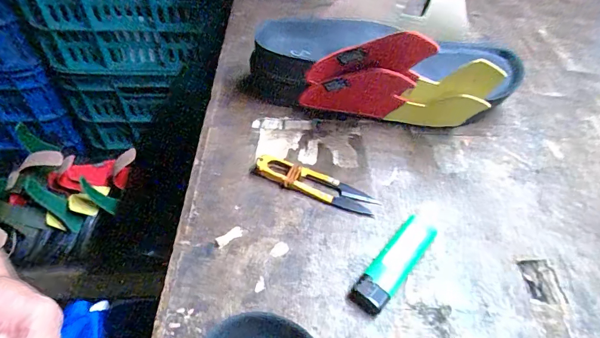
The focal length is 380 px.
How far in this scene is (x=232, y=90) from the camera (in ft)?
1.262

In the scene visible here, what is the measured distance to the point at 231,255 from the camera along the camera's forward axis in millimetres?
269

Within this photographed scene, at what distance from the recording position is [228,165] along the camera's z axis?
12.68 inches

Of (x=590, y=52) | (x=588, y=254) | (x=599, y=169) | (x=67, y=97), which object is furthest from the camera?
(x=67, y=97)

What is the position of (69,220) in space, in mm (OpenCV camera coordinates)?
(-436, 96, 723)

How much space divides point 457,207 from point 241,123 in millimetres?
203

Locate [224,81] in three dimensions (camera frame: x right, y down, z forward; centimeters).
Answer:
(-7.7, -9.0, 39.2)

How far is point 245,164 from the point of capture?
1.061ft

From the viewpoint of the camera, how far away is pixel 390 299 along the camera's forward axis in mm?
252

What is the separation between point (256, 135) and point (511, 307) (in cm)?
23.7

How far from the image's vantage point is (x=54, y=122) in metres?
0.797

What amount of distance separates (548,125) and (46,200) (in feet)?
2.582

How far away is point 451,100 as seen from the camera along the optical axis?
31.9 centimetres

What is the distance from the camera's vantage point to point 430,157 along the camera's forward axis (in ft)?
1.105

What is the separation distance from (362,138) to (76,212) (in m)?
0.614

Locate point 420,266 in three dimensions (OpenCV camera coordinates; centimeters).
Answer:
(8.5, 6.8, 26.9)

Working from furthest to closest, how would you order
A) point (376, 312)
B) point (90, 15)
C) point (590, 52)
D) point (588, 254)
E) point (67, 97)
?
point (67, 97) > point (90, 15) > point (590, 52) > point (588, 254) > point (376, 312)

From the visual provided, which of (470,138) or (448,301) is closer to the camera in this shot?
(448,301)

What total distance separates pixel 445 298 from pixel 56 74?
778 mm

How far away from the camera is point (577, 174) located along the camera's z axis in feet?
1.075

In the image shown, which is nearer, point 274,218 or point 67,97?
point 274,218

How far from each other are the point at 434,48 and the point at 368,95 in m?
0.074
